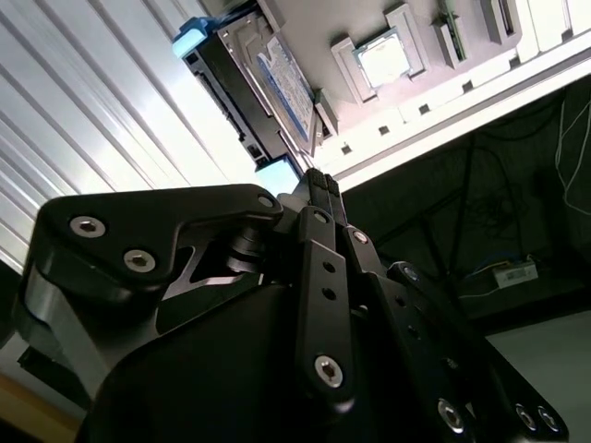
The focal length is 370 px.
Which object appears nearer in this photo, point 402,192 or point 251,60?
point 251,60

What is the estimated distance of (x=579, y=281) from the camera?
146.2cm

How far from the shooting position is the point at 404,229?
4.472 feet

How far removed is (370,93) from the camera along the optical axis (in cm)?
31.1

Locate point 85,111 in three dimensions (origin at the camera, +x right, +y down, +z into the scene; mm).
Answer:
(-204, -106, 352)

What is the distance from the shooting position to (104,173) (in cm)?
39.0

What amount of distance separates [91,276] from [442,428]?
0.069m

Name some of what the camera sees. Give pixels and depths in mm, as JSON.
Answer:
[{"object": "disk", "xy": [267, 93], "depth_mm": 192}]

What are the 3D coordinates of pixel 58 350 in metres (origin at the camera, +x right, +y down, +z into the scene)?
(-0.053, 0.029, 0.081)

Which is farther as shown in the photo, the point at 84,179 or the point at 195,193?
the point at 84,179

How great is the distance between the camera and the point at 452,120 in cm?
33.7

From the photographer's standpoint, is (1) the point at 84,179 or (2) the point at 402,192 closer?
(1) the point at 84,179

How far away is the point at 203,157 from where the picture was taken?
0.372 metres

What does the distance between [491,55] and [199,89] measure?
0.253 meters

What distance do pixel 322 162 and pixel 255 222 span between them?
0.271 m

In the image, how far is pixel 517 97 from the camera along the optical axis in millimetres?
320

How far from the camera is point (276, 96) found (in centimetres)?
20.7
